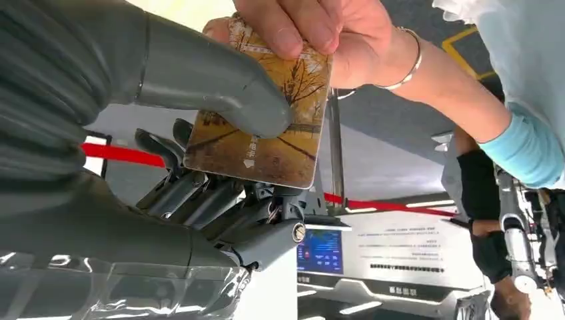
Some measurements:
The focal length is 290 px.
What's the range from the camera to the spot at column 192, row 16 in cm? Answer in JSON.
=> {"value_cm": 46.5}
